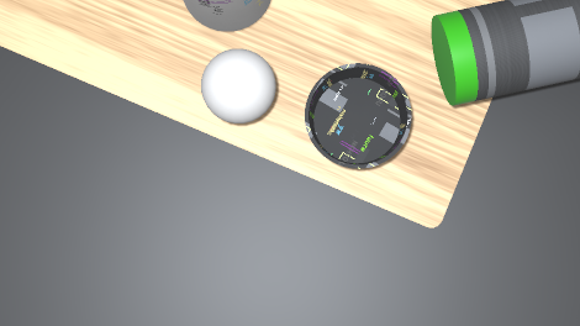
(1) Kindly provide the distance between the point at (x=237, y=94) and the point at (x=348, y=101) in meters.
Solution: 0.09
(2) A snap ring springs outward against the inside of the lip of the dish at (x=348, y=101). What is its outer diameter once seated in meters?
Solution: 0.07
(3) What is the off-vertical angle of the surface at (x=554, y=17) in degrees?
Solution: 79
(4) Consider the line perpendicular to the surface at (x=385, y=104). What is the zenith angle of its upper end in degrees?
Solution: 0
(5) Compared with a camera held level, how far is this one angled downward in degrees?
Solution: 82
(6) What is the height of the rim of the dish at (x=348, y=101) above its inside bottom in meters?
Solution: 0.02
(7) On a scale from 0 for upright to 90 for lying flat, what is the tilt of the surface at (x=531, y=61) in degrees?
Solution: 54
